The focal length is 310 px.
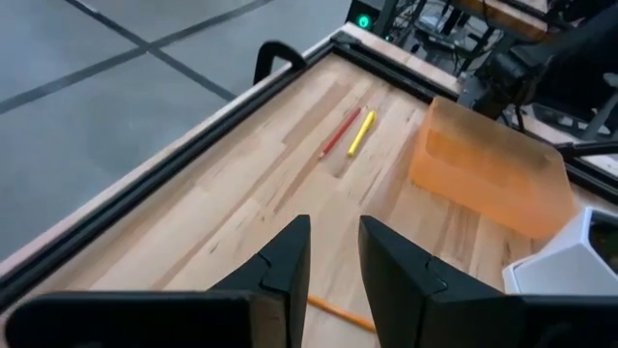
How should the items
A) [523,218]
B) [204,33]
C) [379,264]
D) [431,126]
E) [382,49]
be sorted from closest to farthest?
[379,264] < [523,218] < [431,126] < [382,49] < [204,33]

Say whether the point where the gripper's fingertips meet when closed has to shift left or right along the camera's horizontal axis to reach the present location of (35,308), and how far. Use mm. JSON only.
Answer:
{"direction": "left", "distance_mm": 41}

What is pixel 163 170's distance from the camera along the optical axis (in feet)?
1.33

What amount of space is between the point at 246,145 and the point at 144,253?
20.9 centimetres

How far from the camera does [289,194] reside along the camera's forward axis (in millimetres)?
445

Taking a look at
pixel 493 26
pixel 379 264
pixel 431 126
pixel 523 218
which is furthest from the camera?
pixel 493 26

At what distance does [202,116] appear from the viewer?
169.1 centimetres

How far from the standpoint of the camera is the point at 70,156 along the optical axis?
1.35m

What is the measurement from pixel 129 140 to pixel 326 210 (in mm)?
1383

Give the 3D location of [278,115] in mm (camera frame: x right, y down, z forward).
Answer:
(-56, -106, 543)

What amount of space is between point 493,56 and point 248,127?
485 mm

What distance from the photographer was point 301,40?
250.2 cm

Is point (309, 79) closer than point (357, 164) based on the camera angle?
No

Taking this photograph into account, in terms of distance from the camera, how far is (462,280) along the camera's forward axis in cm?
6.4

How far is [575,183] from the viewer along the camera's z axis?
2.105 ft

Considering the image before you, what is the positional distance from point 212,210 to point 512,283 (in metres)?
0.41

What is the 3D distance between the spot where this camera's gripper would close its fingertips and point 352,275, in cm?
30.4

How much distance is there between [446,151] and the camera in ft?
1.97

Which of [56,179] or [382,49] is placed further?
[56,179]

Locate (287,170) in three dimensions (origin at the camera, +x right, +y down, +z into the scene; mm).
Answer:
(-36, -9, 471)

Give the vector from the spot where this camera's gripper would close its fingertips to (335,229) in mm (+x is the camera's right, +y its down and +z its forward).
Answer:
(23, 53, 319)

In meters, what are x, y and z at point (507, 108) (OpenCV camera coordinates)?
(0.413, -0.143, 0.653)

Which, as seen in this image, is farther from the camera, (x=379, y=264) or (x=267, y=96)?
(x=267, y=96)

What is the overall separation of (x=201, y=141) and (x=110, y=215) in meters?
0.15

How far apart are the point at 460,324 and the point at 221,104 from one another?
187.2 centimetres

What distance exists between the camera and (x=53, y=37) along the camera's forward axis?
1.81 metres

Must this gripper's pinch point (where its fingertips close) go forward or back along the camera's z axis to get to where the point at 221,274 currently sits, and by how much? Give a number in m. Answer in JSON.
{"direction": "forward", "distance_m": 0.243}
